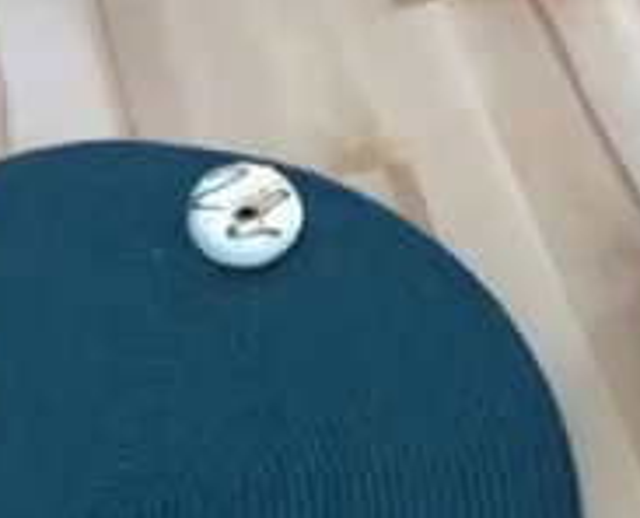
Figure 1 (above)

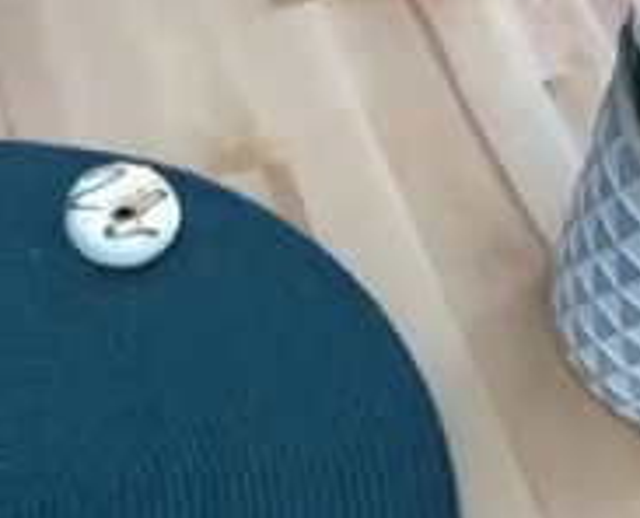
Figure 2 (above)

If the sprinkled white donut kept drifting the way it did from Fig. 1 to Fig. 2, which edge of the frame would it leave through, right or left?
left
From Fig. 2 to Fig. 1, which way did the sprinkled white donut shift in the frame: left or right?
right
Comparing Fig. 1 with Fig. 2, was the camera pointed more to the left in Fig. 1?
yes
